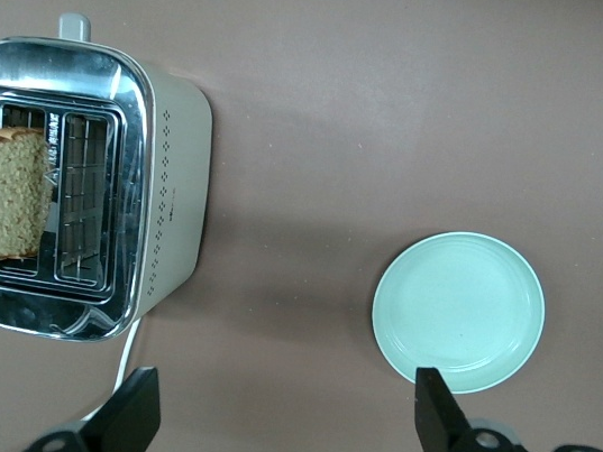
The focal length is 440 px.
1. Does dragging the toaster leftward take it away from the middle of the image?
yes
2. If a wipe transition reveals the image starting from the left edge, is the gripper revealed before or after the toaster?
after
